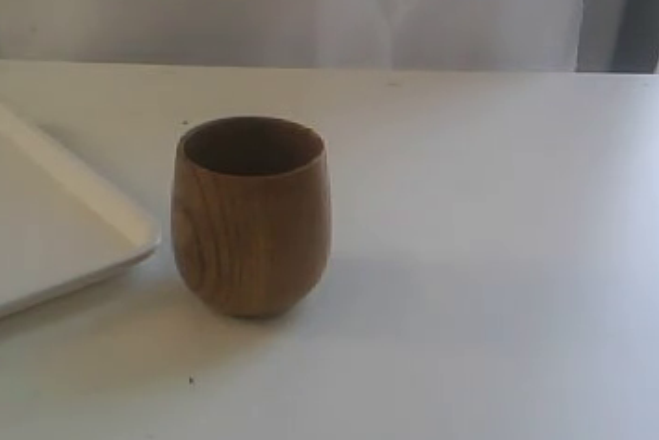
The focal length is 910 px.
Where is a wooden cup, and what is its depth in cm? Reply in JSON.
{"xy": [249, 223], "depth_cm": 42.0}
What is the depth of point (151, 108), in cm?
67.2
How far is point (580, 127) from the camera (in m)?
0.664
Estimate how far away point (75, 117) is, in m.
0.653
